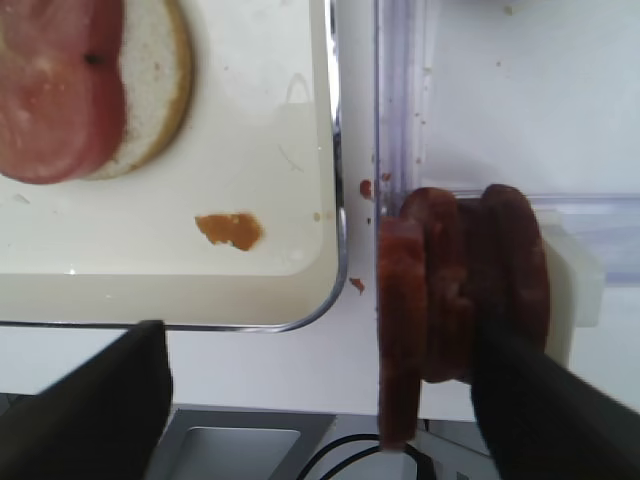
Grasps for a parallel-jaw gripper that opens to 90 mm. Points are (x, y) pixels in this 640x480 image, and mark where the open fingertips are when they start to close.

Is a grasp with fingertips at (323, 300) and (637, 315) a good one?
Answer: Yes

